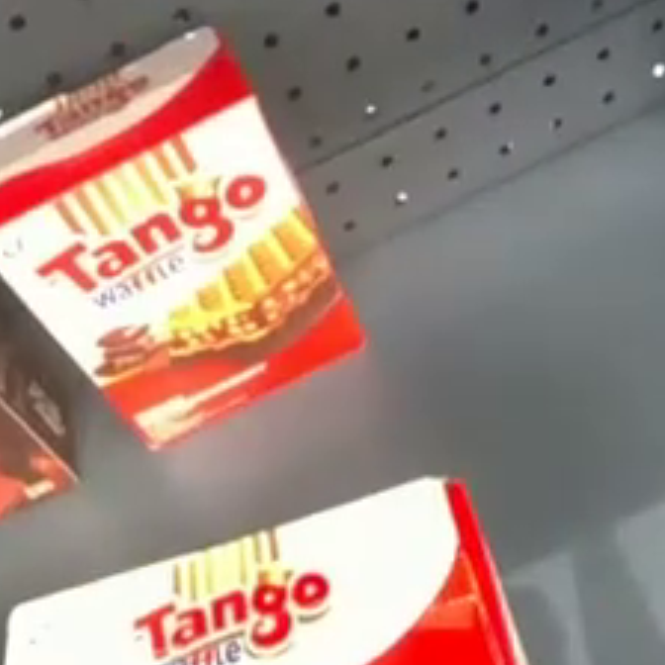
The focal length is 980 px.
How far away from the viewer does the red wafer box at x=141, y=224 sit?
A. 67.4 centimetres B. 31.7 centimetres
B.
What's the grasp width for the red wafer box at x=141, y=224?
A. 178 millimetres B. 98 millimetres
B.
